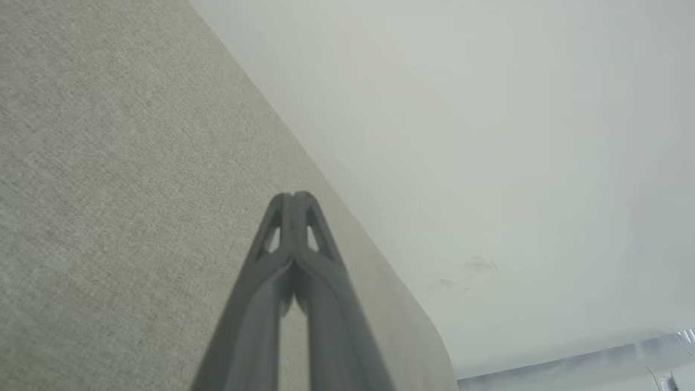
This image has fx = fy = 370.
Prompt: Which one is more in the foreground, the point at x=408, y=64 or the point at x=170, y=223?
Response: Closer: the point at x=170, y=223

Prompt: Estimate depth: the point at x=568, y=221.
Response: Around 82.8 centimetres.

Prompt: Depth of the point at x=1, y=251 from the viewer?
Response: 12.8 centimetres or so.

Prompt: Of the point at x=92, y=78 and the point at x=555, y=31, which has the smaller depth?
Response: That would be the point at x=92, y=78.

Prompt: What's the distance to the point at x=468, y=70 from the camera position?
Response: 61.6 centimetres from the camera.

